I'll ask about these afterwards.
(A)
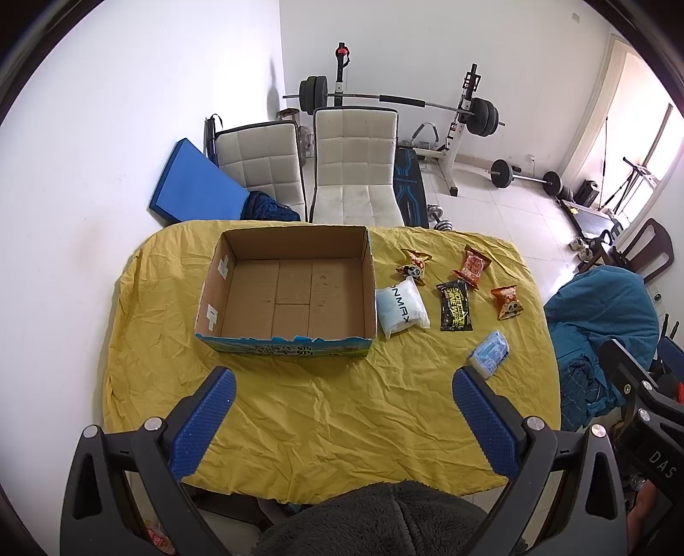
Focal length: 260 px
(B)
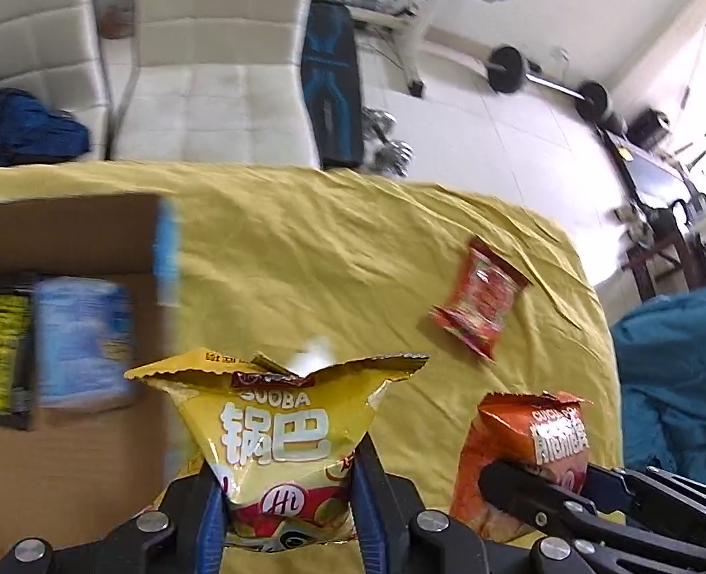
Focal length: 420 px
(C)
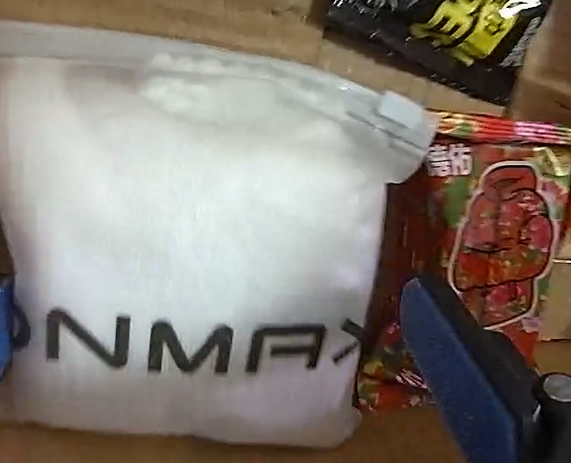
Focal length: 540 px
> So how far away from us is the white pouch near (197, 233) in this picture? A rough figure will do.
4 inches
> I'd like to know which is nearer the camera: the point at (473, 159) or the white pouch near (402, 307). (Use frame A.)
The white pouch near (402, 307)
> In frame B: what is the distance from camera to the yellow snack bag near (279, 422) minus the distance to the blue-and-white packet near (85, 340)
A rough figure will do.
-6 inches
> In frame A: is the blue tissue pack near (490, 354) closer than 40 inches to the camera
Yes
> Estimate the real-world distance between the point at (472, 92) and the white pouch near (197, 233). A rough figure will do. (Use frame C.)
5 inches
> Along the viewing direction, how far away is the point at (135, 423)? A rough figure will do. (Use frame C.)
5 inches
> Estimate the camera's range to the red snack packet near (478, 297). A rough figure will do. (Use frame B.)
16 inches
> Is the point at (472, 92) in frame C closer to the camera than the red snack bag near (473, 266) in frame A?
Yes
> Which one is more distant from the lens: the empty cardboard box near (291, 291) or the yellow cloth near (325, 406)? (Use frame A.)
The empty cardboard box
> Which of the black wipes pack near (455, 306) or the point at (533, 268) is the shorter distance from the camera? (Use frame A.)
The black wipes pack near (455, 306)
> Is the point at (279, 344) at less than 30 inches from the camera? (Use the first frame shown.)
Yes
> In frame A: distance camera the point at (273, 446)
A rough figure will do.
17 inches
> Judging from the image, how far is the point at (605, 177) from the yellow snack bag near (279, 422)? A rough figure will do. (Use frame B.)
106 inches
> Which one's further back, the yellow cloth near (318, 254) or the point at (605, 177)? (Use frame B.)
The point at (605, 177)
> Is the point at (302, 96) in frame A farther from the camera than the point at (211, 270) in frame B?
Yes
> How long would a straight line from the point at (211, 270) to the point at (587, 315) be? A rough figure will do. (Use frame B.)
18 inches
